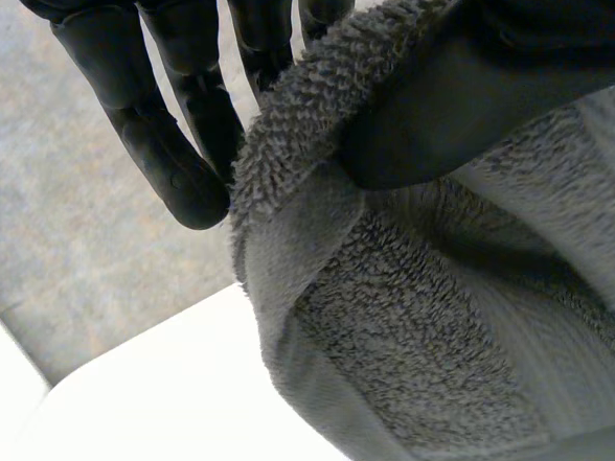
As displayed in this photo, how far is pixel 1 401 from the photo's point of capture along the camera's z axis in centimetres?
54.3

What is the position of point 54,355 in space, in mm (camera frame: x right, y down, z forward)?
(-400, 199, 656)

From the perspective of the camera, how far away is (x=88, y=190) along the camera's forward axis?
24.72 inches

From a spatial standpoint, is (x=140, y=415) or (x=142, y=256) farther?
(x=142, y=256)

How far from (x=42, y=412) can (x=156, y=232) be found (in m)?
0.291

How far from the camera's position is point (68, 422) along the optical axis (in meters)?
0.509

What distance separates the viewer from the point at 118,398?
20.00 inches

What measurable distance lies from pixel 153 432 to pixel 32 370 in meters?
0.342

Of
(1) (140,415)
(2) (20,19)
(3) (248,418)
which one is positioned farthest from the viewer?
(2) (20,19)

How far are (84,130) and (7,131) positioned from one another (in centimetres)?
9.8

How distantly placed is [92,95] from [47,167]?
0.126 metres

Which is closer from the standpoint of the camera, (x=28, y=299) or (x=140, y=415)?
(x=140, y=415)

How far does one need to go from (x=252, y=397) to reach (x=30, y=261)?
450 millimetres

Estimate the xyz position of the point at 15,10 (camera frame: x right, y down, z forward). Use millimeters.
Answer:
(-400, -301, 566)

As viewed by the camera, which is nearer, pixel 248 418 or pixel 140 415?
pixel 248 418

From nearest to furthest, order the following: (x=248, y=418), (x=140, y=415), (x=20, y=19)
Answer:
1. (x=248, y=418)
2. (x=140, y=415)
3. (x=20, y=19)

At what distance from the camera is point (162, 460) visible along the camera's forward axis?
364mm

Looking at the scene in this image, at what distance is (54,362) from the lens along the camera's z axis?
65.7 cm

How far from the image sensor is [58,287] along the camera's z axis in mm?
641

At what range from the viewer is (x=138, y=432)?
422mm

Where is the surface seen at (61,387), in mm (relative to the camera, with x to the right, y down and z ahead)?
(-369, 236, 620)

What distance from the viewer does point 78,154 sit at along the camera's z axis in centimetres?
61.6

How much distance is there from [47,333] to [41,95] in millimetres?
362
